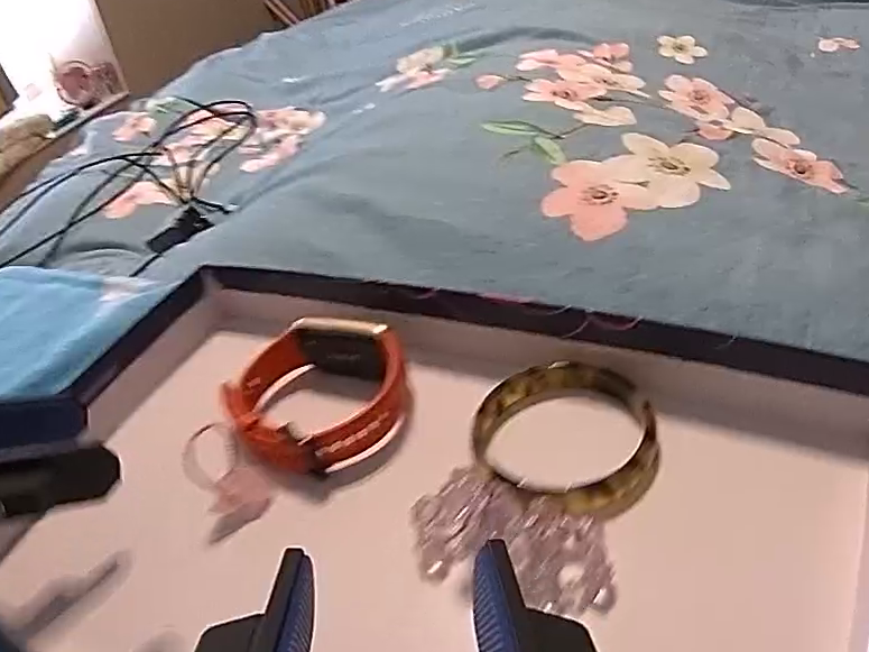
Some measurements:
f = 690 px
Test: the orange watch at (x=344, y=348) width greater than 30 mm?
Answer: Yes
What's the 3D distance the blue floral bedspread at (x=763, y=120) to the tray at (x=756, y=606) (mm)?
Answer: 585 mm
